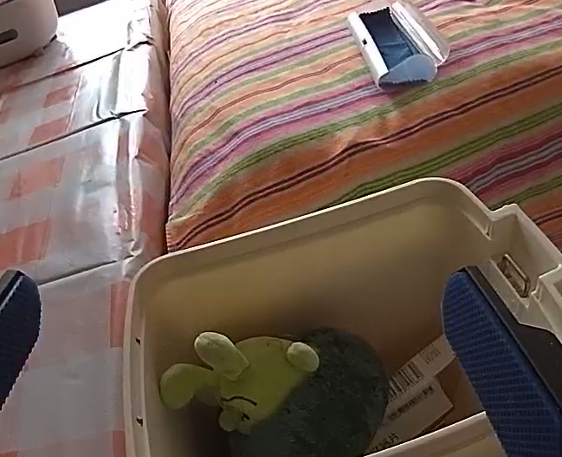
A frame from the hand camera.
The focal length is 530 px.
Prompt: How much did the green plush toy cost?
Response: The photo can't tell us what the toy cost.

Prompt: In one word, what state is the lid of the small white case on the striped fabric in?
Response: Open

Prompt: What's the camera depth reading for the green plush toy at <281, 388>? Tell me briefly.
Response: About 28.9 centimeters from the camera.

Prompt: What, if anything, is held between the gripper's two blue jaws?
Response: The gripper isn't holding anything; its jaws are spread apart.

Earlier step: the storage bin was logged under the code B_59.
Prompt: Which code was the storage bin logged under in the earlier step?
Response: The storage bin was logged under the code B_59.

